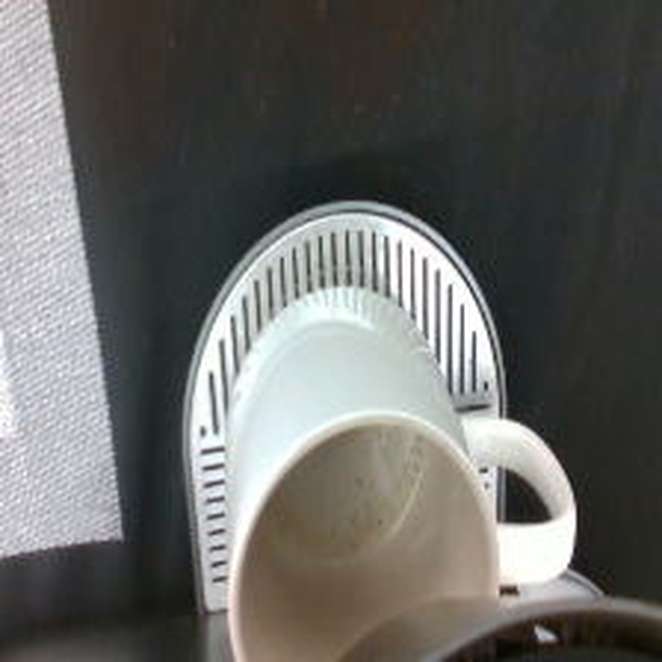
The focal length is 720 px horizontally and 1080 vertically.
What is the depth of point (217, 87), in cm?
31.6
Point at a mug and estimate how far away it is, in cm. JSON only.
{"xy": [356, 500], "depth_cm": 33.3}
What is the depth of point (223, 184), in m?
0.326
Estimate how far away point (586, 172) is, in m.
0.345
